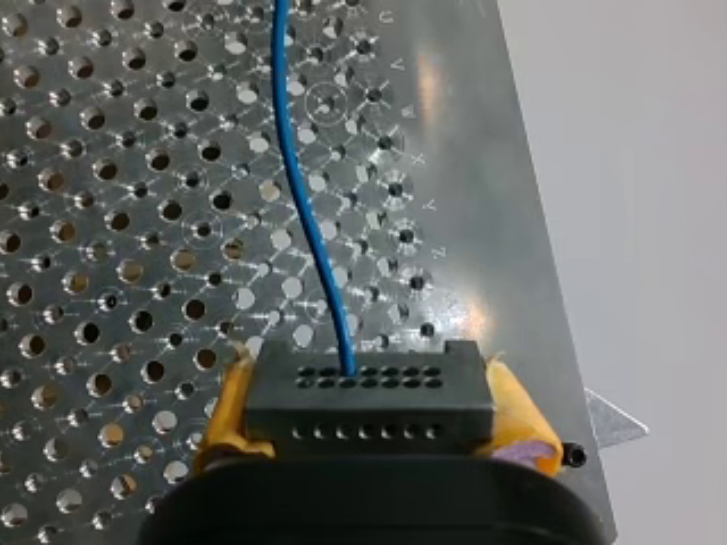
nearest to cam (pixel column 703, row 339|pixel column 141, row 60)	pixel column 141, row 60
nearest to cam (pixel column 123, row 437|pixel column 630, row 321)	pixel column 123, row 437
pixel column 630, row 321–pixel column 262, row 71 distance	196 mm
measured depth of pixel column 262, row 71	276 mm
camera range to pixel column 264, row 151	275 mm
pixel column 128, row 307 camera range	263 mm
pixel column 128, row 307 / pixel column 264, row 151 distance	81 mm
